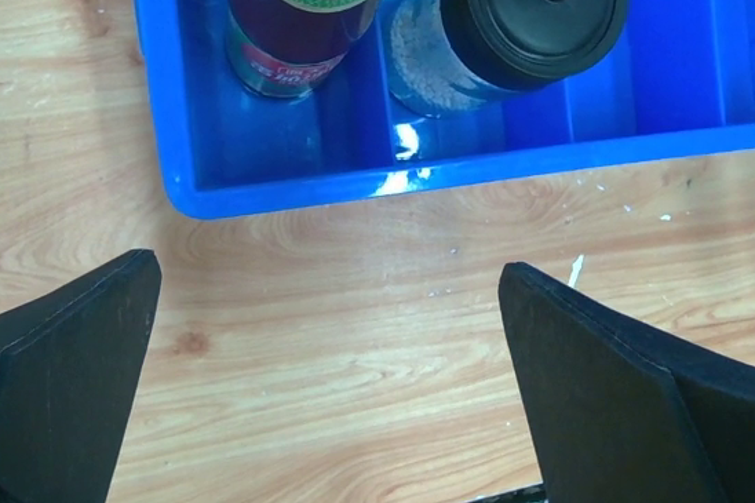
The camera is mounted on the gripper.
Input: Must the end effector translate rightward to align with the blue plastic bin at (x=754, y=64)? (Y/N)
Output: Y.
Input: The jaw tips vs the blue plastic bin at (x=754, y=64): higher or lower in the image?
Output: Lower.
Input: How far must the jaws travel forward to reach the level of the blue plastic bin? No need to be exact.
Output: About 20 centimetres.
